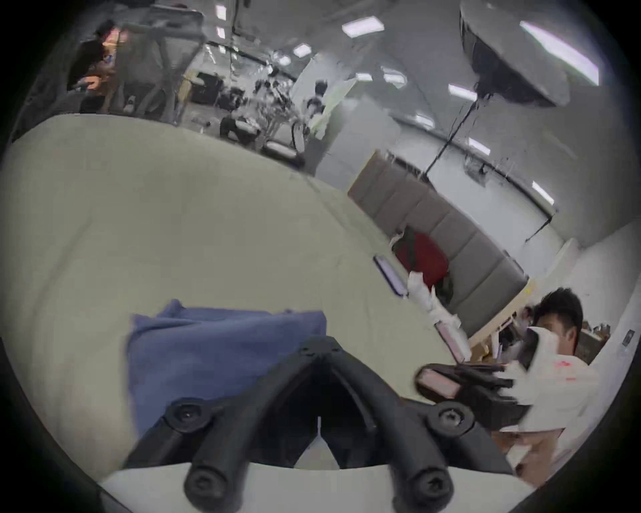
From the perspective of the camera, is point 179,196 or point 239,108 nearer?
point 179,196

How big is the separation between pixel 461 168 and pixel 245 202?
7287 mm

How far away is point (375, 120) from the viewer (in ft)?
8.29

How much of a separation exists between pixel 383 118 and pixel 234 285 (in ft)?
11.38

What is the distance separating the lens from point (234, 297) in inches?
8.70

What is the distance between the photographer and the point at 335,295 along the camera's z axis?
13.73 inches

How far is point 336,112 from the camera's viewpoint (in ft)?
9.20

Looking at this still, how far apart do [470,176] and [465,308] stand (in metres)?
6.49

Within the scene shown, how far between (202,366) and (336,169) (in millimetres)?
3320

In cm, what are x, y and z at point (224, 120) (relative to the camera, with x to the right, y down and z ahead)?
(-162.1, -229.7, 238.6)

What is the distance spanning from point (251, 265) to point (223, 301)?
0.09 metres

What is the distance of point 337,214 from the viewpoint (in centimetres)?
73.3

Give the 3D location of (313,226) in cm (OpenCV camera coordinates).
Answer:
(-2.1, -8.5, 52.4)

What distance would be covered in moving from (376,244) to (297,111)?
7.970ft

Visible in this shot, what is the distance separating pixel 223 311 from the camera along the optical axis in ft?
0.65

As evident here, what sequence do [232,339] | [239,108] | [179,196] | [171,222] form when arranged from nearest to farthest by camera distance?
[232,339] → [171,222] → [179,196] → [239,108]

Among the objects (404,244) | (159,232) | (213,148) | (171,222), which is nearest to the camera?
(159,232)

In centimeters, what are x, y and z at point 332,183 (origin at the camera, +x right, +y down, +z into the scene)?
(20.3, -129.7, 318.7)

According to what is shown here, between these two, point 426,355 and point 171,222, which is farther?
point 426,355

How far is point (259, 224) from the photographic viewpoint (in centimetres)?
37.7

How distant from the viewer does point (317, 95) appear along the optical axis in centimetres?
211.5

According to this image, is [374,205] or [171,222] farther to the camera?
[374,205]

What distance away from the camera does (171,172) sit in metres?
0.32
